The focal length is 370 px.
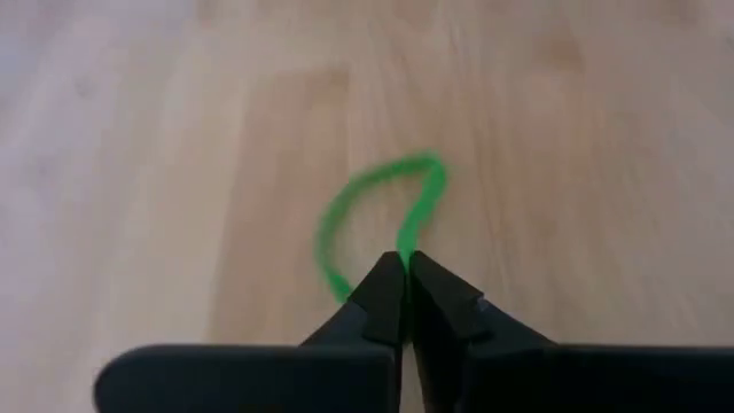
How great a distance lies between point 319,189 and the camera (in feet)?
0.445

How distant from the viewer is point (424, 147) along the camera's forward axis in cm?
13.5

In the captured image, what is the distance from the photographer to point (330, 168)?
13.9 cm

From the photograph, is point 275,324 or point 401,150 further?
point 401,150

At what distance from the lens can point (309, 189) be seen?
0.136 m

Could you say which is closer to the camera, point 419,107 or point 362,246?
point 362,246

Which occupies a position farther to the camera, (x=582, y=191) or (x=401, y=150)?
(x=401, y=150)

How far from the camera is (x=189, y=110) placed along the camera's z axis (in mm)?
171

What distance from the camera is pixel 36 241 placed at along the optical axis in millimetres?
151

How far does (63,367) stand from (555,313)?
0.156 metres

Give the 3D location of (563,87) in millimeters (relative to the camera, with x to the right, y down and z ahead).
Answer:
(71, -45, 135)

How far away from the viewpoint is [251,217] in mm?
136

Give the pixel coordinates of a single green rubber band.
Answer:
(344,218)

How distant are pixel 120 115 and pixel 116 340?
4.41 inches

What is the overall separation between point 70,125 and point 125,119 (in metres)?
0.033

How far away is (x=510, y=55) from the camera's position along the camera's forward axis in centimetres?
14.8

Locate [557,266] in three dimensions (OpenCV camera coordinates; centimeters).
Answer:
(5.4, 1.6, 10.7)

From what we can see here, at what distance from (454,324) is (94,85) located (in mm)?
224
